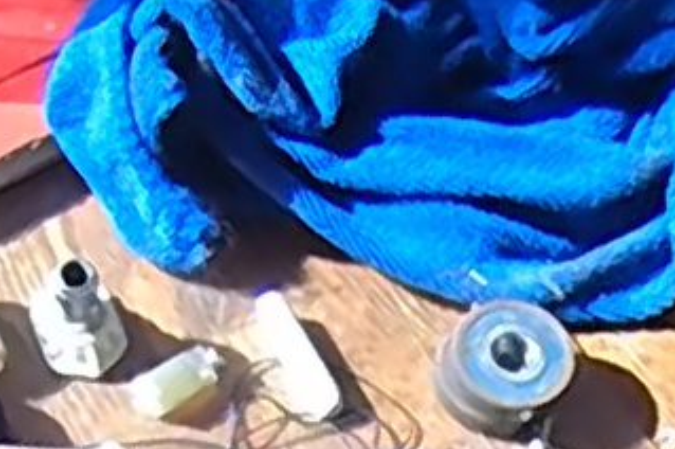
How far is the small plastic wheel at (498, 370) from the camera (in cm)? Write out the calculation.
Edge pixels: (434, 370), (576, 370)
Physical span ≈ 3.5 cm
Apparent span = 576 - 434 = 142 px
Focal length ≈ 1340 px
Depth = focal length × physical span / apparent span = 1340 × 3.5 / 142 = 33.0 cm
